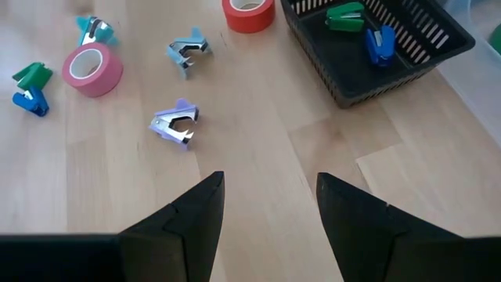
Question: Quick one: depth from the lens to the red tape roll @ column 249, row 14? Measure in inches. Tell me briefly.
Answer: Roughly 11.3 inches.

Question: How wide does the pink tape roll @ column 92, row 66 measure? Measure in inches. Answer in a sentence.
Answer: I'd say 2.5 inches.

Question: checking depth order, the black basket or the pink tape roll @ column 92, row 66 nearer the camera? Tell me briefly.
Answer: The black basket, by the look of it.

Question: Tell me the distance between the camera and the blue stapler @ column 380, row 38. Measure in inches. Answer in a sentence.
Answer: It's 10.1 inches away.

